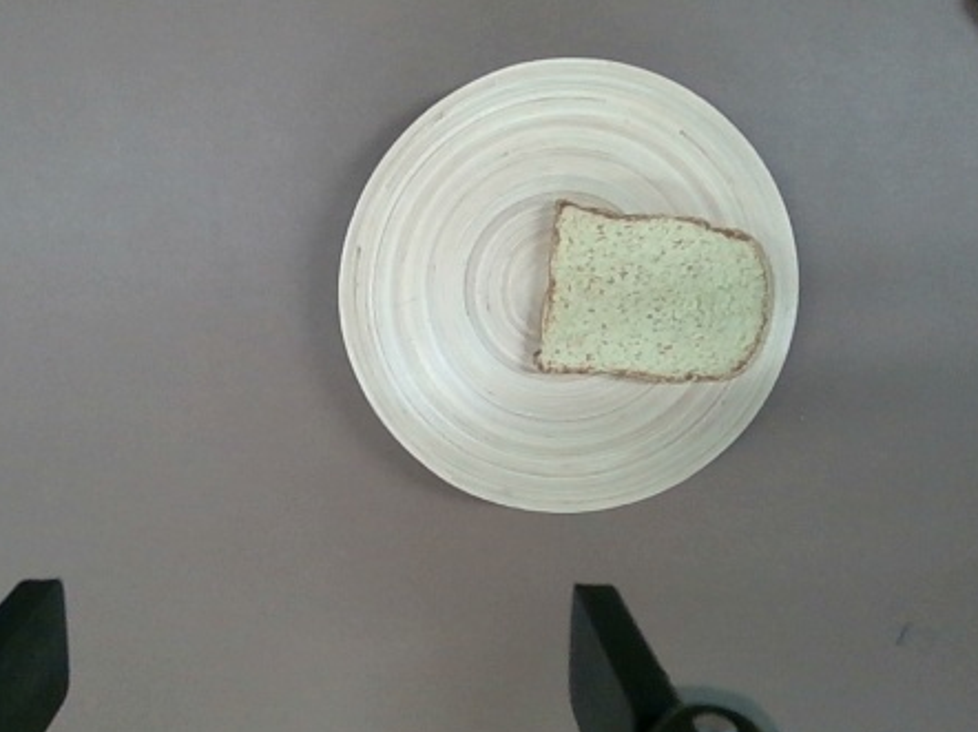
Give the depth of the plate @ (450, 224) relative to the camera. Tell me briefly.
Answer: Somewhere near 59.1 cm.
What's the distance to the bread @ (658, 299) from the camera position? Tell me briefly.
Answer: 57.2 cm, roughly.
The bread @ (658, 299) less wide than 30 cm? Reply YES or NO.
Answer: YES
